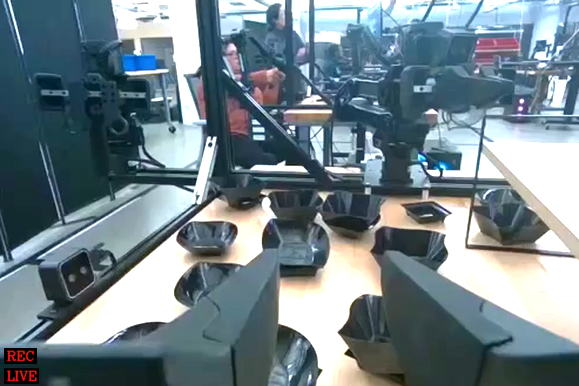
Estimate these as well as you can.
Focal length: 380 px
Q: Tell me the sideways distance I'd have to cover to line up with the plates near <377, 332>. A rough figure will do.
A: For the plates near <377, 332>: 62 mm to the right.
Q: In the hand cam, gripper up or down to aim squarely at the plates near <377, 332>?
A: Down, as the camera sees it.
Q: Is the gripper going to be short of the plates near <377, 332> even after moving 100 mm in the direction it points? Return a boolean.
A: true
